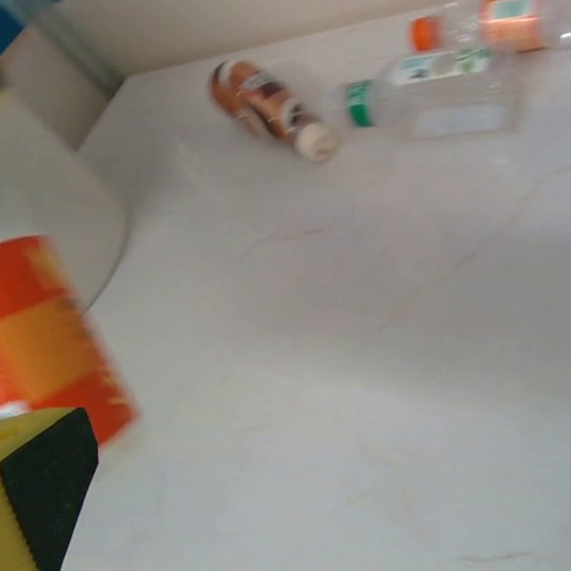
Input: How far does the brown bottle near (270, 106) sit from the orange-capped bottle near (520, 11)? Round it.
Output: 23 cm
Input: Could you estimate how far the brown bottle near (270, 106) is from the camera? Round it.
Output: I'd estimate 49 cm.
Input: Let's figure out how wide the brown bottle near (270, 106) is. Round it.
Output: It's about 5 cm across.
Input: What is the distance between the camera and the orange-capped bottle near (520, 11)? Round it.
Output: It's roughly 40 cm from the lens.
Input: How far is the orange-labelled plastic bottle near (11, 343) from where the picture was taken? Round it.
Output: Its depth is about 16 cm.
